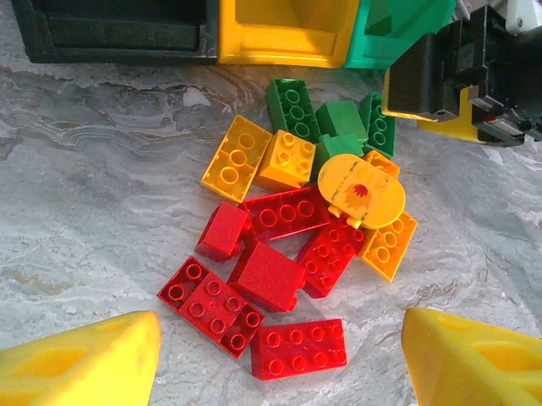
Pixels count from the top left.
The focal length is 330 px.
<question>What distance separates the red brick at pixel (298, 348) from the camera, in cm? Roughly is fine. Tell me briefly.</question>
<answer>The red brick at pixel (298, 348) has a depth from the camera of 22 centimetres.</answer>
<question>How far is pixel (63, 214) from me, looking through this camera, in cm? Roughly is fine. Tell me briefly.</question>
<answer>The distance from the camera to pixel (63, 214) is 21 centimetres.</answer>
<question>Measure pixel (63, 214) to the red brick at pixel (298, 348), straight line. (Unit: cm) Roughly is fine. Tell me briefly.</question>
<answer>The red brick at pixel (298, 348) lies at a distance from pixel (63, 214) of about 17 centimetres.</answer>
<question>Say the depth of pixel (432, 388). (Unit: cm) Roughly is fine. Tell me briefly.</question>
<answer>Pixel (432, 388) appears at a camera distance of 8 centimetres.</answer>
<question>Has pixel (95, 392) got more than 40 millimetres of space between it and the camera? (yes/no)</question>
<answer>yes</answer>
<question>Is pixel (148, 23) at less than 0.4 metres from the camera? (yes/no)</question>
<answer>yes</answer>
